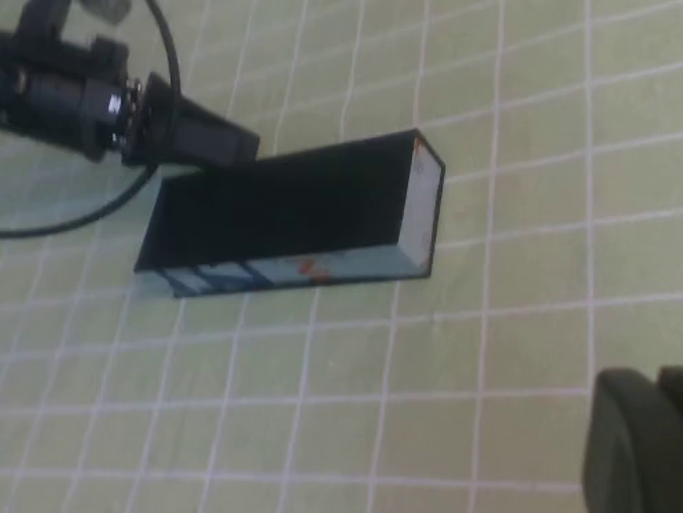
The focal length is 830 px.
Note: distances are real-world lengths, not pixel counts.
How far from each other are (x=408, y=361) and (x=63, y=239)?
308mm

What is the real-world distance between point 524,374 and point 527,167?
4.27 inches

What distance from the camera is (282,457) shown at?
1.317 feet

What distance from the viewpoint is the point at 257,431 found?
0.417 metres

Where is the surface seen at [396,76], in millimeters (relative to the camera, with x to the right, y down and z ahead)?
(32, -105, 491)

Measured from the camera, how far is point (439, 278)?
0.406m

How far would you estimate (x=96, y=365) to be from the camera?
19.88 inches

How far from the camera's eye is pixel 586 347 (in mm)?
350

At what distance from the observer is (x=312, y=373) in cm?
41.7

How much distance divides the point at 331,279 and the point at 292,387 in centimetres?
5.9

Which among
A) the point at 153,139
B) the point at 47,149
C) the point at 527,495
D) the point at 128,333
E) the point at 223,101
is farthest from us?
the point at 47,149

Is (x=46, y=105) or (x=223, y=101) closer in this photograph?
(x=46, y=105)

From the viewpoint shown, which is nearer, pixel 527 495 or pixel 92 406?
pixel 527 495

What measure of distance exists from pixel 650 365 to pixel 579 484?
5.6cm

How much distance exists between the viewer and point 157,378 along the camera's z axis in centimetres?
47.2

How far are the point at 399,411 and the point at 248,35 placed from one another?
32.3cm

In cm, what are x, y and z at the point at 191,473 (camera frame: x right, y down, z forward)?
(-7.7, 11.2, 42.5)

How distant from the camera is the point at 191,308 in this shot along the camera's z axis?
48.5 cm

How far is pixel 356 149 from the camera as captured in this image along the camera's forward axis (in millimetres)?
423

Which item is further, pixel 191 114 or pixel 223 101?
pixel 223 101

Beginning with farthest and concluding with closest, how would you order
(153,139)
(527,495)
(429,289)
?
(153,139) > (429,289) > (527,495)

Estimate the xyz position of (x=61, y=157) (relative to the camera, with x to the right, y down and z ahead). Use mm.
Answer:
(-216, -76, 646)

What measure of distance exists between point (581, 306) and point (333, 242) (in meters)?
0.119
